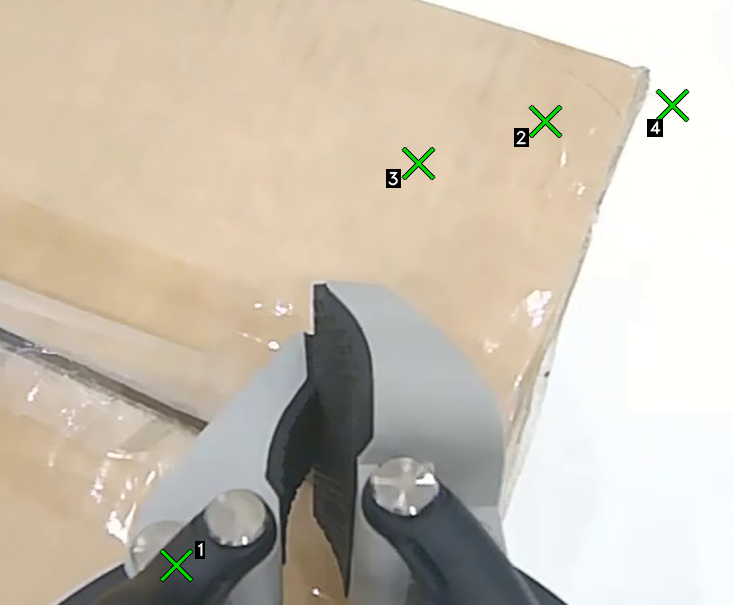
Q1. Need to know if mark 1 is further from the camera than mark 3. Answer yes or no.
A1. No

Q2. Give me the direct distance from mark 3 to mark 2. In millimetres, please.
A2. Best guess: 33 mm.

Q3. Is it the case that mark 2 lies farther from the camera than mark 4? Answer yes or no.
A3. No

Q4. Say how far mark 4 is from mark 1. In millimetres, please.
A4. My estimate is 333 mm.

